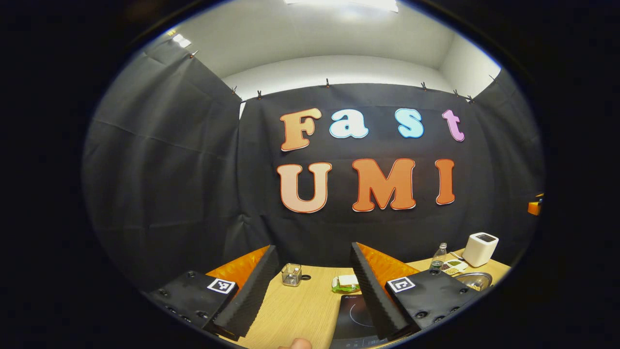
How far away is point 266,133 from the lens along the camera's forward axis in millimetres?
1051

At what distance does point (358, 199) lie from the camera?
31.16 inches

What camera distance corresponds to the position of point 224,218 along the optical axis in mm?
756

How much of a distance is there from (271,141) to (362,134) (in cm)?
59.7

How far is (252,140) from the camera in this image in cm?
103.6

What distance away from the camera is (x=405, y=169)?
2.444 ft

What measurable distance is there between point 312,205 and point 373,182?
0.37 metres

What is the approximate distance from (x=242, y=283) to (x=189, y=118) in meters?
0.85

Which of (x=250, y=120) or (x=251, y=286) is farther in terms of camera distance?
(x=250, y=120)

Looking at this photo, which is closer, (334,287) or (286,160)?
(334,287)

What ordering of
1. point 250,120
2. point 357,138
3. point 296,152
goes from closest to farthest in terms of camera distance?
point 357,138 < point 296,152 < point 250,120

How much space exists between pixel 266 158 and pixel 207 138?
424 mm

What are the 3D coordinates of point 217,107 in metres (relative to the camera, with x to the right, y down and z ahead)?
(-0.598, -0.506, 0.775)

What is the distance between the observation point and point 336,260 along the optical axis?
767 mm

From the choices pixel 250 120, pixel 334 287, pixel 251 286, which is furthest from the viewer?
pixel 250 120

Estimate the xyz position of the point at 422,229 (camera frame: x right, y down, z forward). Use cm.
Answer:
(64.1, 34.1, 66.8)

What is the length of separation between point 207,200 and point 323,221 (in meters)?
0.64

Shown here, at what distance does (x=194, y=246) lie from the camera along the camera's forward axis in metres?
0.50

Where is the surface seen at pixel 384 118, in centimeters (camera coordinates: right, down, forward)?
(47.3, -41.6, 83.6)

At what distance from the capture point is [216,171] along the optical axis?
76.1 cm

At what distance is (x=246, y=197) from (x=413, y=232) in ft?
3.45

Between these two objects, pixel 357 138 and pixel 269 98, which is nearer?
pixel 357 138

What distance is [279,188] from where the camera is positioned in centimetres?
94.5
